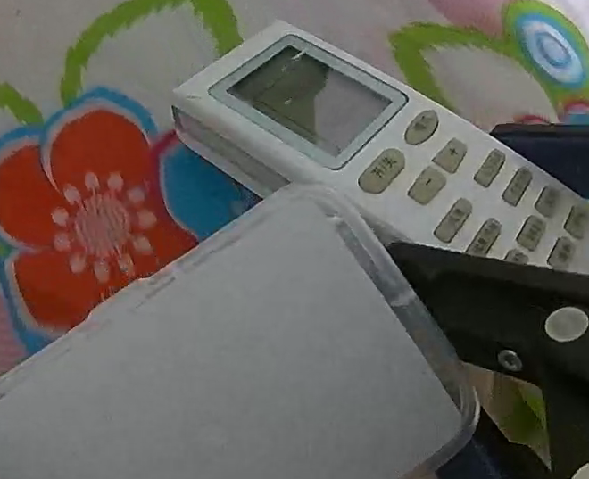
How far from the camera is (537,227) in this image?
0.116 metres

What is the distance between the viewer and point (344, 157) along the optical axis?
0.402 feet

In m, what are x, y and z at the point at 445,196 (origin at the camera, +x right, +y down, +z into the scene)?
(0.034, -0.009, 0.119)

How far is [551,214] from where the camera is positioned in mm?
118

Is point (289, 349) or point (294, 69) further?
point (294, 69)

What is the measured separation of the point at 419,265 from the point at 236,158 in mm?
54

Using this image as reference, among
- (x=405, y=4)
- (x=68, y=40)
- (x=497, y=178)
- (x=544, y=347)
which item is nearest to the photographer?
(x=544, y=347)

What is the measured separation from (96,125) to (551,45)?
0.175 meters

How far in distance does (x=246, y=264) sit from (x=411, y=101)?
0.070 metres

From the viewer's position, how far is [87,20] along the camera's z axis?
15.7 centimetres

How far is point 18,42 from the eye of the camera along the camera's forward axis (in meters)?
0.150

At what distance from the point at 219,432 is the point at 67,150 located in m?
0.097

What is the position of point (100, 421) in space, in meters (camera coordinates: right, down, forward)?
(-0.030, 0.030, 0.081)

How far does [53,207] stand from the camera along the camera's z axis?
137 mm

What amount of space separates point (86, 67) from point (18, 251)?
0.198ft

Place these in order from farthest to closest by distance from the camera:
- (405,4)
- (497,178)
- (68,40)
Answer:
(405,4) > (68,40) > (497,178)

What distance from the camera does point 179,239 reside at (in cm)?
14.2

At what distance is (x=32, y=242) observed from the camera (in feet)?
0.438

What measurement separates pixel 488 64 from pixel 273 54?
0.291 feet

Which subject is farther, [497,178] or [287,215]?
[497,178]

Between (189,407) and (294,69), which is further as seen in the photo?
(294,69)

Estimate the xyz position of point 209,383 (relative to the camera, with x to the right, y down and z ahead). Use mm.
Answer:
(-13, 23, 85)

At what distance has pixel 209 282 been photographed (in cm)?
8.8
